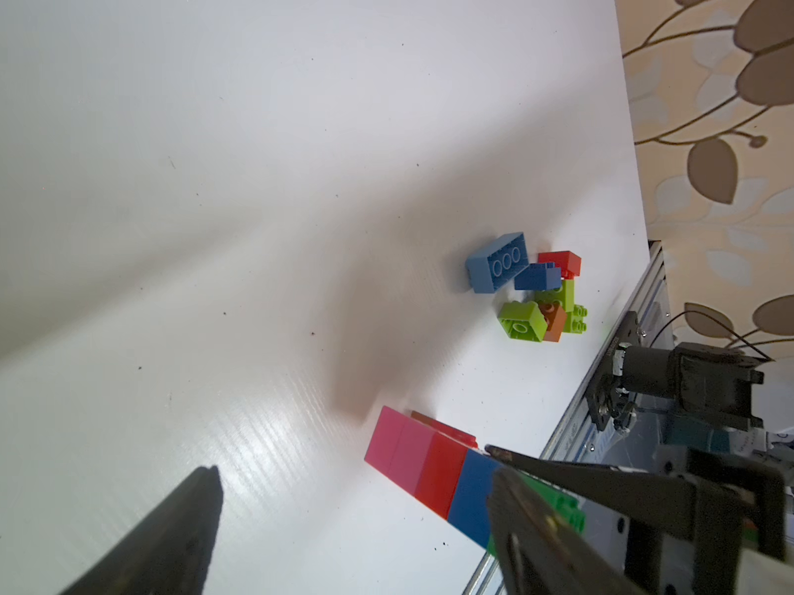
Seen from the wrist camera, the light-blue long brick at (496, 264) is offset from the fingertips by 12.2 cm to the right.
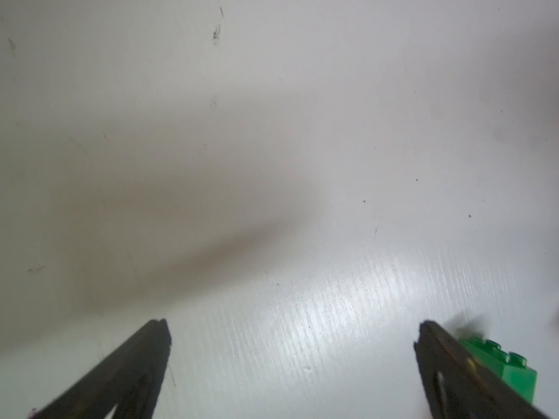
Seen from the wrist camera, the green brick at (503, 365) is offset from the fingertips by 13.2 cm to the right.
